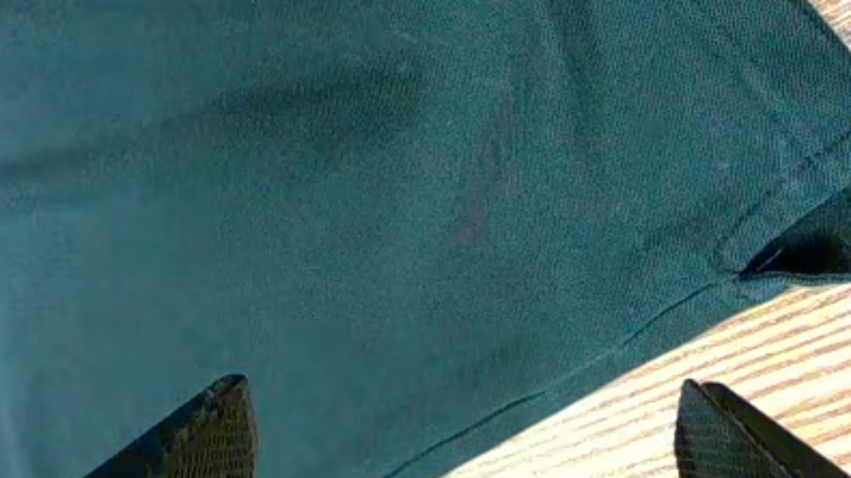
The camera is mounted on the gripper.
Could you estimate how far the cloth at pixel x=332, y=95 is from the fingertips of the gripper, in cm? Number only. 11.8
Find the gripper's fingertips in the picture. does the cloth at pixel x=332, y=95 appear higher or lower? higher
